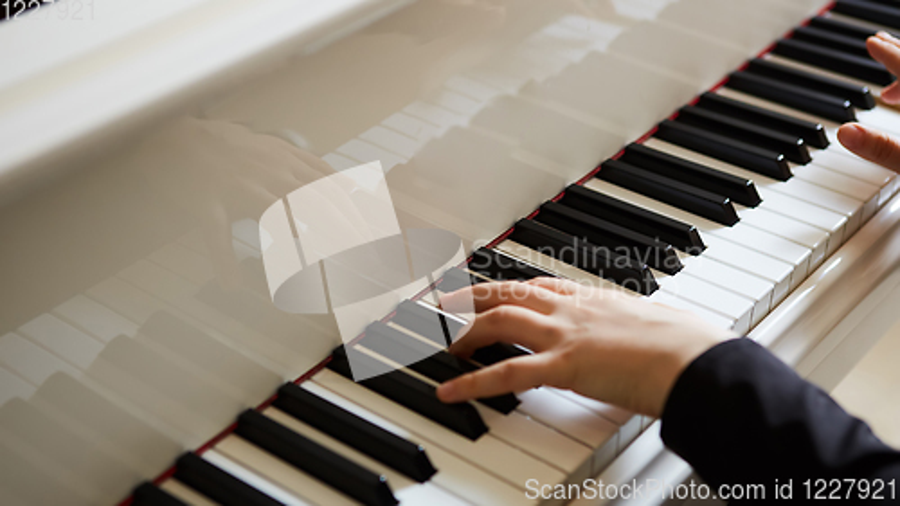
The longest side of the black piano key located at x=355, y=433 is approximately 8.5 centimeters.
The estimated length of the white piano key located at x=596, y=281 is 14.1 centimeters.
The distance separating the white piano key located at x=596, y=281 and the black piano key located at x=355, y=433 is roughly 17.5 centimeters.
